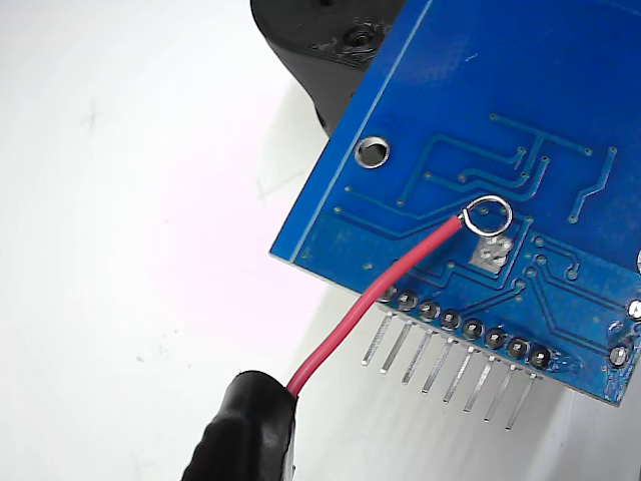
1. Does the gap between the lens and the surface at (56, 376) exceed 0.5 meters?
No
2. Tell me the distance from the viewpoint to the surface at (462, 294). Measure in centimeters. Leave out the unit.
14.1
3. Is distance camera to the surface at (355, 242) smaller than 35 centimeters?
Yes
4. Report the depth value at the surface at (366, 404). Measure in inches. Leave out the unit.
8.5
